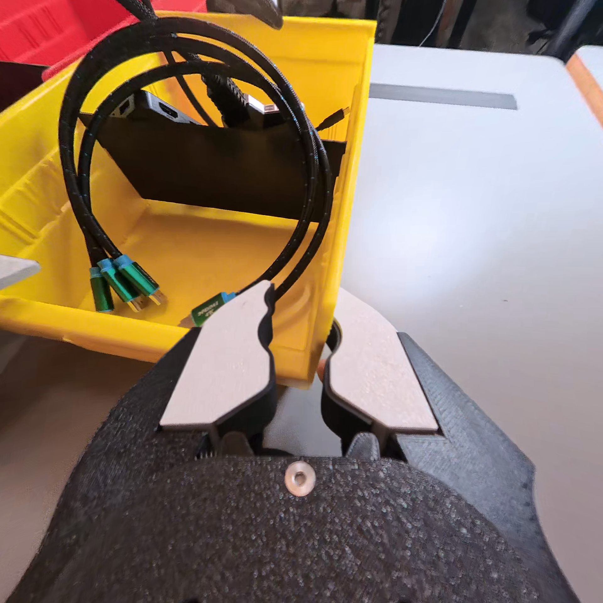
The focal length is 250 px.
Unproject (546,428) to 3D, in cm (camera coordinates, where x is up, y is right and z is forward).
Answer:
(-8.1, 15.6, 16.1)

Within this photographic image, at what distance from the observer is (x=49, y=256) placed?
6.92 inches

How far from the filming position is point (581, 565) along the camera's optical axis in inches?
5.15

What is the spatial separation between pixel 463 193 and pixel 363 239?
0.414ft

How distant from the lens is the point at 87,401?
0.171 m

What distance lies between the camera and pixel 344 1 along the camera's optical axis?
2499 millimetres

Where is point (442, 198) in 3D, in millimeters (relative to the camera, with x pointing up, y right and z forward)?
(107, 146, 262)

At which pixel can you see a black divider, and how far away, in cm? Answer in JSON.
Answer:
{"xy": [222, 169], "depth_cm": 19.5}

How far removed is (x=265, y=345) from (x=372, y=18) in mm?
1436

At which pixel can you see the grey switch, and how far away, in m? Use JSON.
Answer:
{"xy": [163, 109], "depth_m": 0.173}

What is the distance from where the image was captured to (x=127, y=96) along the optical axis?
0.536ft

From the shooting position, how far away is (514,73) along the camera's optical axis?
1.283ft

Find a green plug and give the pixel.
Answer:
(209,309)

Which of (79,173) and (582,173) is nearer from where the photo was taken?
(79,173)

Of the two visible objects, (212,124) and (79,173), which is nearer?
(79,173)

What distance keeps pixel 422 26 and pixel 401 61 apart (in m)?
1.730

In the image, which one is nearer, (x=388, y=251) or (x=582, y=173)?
(x=388, y=251)

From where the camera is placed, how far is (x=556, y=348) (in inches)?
7.30

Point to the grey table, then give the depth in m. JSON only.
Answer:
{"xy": [473, 228], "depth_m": 0.242}

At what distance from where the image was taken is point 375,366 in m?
0.079

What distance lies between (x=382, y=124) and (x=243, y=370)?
37.5 cm
